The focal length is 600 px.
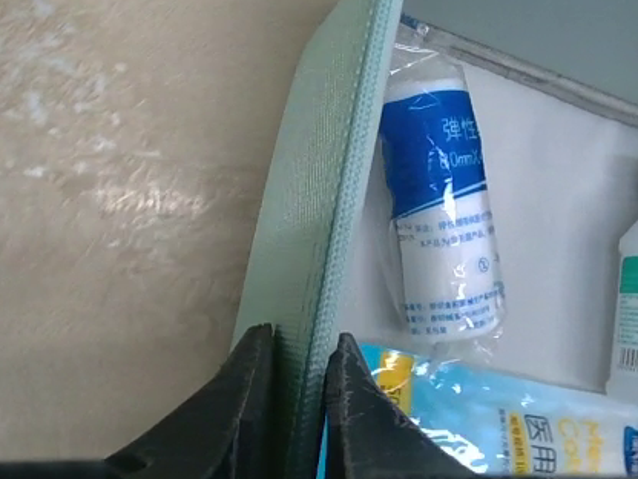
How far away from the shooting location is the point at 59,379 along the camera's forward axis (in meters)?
0.178

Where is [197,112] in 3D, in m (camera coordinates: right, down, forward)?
(-0.039, -0.041, 0.195)

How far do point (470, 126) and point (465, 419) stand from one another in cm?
10.0

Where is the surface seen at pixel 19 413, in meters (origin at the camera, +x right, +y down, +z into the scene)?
(-0.087, 0.051, 0.174)

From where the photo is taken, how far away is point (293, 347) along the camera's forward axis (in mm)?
122

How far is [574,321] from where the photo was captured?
229 millimetres

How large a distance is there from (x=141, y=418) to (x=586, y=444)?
0.527 feet

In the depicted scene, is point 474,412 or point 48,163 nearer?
point 48,163

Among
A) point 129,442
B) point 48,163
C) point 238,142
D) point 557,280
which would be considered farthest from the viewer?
point 557,280

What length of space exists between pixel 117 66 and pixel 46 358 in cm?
9.1

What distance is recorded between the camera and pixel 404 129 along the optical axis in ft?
0.606

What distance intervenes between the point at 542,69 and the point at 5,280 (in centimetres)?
19.7

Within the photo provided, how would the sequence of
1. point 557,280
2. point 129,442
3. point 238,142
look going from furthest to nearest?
point 557,280
point 238,142
point 129,442

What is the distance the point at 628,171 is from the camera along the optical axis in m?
0.243

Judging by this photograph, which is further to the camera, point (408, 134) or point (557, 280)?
point (557, 280)

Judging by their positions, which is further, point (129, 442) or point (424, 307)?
point (424, 307)

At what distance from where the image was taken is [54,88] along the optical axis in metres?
0.179

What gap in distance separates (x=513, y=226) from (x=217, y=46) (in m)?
0.124

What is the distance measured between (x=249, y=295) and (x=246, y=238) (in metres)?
0.030

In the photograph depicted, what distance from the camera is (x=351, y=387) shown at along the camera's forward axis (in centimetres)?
10.3

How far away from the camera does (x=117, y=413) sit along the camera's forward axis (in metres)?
0.184

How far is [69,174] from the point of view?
0.592ft

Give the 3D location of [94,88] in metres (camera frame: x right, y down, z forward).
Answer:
(-0.068, -0.046, 0.183)
